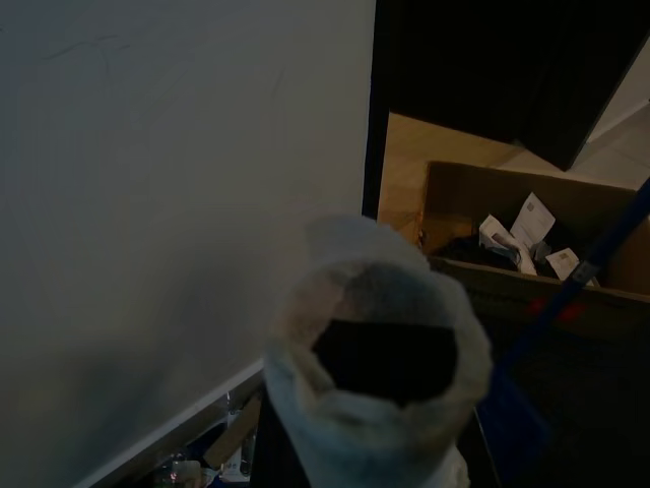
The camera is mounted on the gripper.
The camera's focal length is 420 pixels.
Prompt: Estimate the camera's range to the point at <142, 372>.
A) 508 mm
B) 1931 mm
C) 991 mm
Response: A

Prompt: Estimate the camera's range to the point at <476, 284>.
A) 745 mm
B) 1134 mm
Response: A

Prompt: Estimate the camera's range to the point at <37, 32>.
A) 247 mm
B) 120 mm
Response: A

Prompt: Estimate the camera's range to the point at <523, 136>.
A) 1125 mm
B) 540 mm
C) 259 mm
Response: A

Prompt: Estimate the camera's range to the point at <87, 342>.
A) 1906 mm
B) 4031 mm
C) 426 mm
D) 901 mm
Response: C

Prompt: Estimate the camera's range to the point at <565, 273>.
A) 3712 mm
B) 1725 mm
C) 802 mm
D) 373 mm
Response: C

